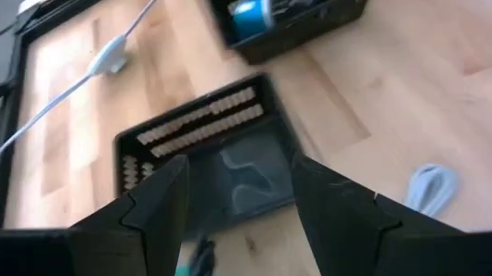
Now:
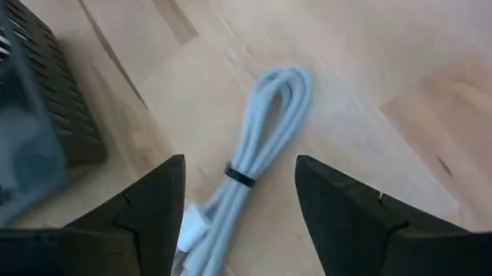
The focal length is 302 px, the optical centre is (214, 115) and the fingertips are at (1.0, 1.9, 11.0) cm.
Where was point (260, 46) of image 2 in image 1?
[418, 151]
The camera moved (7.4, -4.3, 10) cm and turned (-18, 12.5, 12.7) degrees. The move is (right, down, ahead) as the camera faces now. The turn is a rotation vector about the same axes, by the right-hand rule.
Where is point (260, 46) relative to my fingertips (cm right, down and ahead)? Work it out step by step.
In image 1: (418, 151)
Lens distortion: small
Corrected for the turn = (418, 151) rotated by (18, -12.5, -12.7) degrees = (331, 21)
Shift in x = 331 - 260 = 71 px
Pixels from centre = 331 - 214 = 117 px
Depth = (focal length × move right - pixels from centre × move ahead) / shift = (302 × 7.4 - 117 × 10) / 71 = (2234.8 - 1170) / 71 = 1064.8 / 71 = 15.0 cm
Right of the camera = (x - centre x) × depth / focal length = (260 - 214) × 15.0 / 302 = 2.3 cm
Down from the camera = (y - centre y) × depth / focal length = (46 - 115) × 15.0 / 302 = -3.4 cm
From the fingertips = (right, down, depth) - fingertips = (2.3, -3.4, 15.0) - (1.0, 1.9, 11.0) = (1.3, -5.3, 4.0) cm
Between the fingers? no
